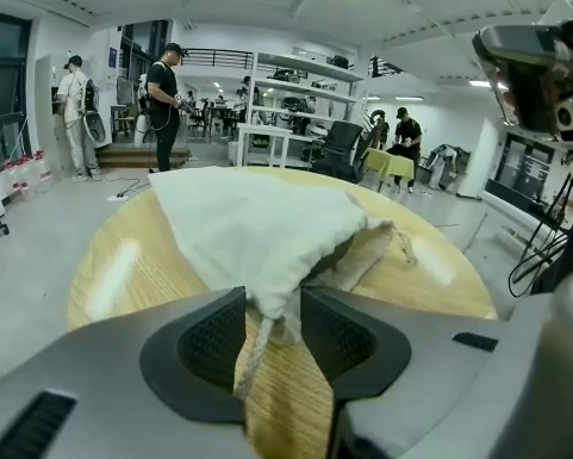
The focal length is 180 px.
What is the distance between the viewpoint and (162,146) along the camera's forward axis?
1.699 metres

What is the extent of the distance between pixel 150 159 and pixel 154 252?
128.33 inches

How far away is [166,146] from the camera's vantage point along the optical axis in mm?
1722

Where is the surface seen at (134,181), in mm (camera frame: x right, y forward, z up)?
(-1995, 1837, 566)

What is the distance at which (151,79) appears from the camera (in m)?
1.148

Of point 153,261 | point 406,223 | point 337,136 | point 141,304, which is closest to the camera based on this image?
point 141,304

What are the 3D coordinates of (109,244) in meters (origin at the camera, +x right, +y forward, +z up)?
(-0.212, 0.162, -0.027)

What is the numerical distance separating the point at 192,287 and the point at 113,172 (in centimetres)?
328.3

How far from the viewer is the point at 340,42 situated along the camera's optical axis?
2.464 m

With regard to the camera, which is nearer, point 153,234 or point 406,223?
point 153,234

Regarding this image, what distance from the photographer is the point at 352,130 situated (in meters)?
2.207

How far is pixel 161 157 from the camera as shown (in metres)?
1.791

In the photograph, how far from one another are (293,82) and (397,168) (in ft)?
7.318

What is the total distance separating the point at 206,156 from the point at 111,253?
374.7 centimetres

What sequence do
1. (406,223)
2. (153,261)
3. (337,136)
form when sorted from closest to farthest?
(153,261) → (406,223) → (337,136)

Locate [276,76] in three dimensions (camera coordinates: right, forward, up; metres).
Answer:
(-0.114, 2.240, 2.401)

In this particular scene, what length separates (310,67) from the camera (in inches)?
90.09

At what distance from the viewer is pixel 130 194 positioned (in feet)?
5.086

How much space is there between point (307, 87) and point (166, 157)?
2350 millimetres

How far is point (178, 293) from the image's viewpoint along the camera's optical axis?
14.5cm

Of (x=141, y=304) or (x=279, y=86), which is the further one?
(x=279, y=86)

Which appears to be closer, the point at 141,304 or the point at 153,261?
the point at 141,304

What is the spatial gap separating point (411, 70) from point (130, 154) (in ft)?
21.023
